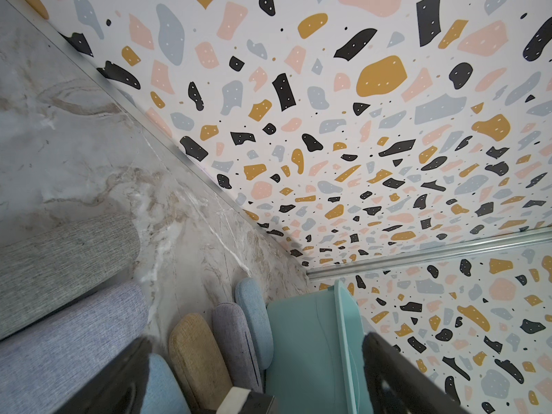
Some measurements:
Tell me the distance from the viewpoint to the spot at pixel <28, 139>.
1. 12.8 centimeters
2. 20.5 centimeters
2
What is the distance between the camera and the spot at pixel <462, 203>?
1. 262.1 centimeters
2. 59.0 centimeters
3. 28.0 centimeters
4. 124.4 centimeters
2
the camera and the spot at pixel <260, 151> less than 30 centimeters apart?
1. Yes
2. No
2
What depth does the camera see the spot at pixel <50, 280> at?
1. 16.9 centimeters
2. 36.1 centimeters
1
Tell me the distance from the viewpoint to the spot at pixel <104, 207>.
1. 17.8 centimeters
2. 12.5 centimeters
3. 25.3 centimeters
3
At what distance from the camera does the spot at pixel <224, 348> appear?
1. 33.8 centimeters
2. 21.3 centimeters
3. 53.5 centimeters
1
